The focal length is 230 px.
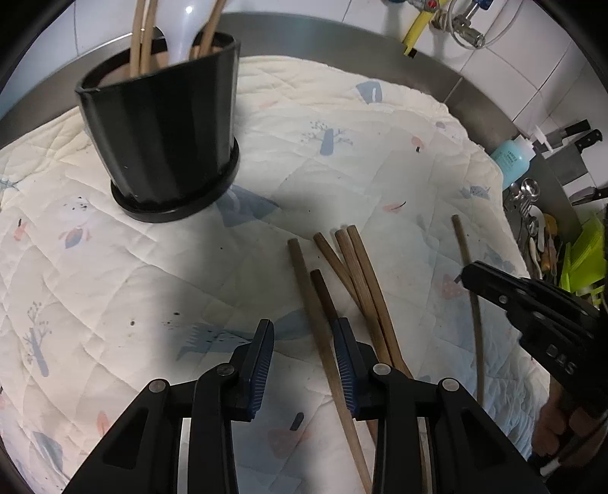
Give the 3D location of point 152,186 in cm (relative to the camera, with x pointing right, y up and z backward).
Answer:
(-9.4, 4.8, -11.7)

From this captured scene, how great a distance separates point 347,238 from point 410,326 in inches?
3.22

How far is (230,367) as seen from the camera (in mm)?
82

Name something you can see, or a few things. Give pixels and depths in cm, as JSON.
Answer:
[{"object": "black holder", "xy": [162, 136], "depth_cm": 9.0}]

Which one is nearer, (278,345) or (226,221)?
(278,345)

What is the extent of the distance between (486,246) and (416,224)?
0.387 ft

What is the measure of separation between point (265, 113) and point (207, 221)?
0.491 ft

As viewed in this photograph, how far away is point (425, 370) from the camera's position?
148 millimetres

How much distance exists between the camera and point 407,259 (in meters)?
0.182

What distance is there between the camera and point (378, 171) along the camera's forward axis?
21.6cm

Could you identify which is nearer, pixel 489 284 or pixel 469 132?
pixel 489 284

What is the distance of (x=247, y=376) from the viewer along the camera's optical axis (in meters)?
0.079

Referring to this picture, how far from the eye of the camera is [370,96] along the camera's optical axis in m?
0.257

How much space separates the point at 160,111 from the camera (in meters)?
0.076

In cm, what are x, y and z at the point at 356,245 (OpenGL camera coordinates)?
(3.6, 1.3, -16.0)

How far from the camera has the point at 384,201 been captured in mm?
202

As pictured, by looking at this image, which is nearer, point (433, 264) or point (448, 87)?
point (433, 264)

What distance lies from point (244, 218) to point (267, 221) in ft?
0.056
